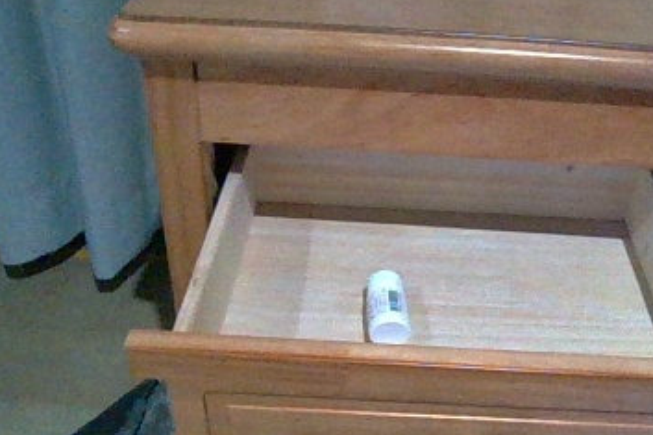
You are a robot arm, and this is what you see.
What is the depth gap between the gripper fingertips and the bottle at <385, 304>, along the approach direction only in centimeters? 35.7 cm ahead.
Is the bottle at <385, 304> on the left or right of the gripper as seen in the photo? It's left for the bottle at <385, 304>.
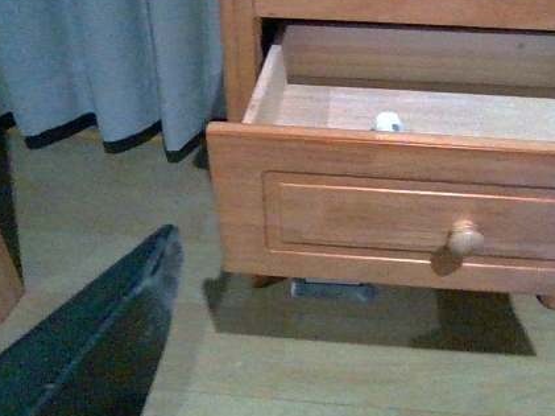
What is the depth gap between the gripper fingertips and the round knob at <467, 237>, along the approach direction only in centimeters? 21.6 cm ahead.
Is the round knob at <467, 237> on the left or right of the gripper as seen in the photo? It's right for the round knob at <467, 237>.
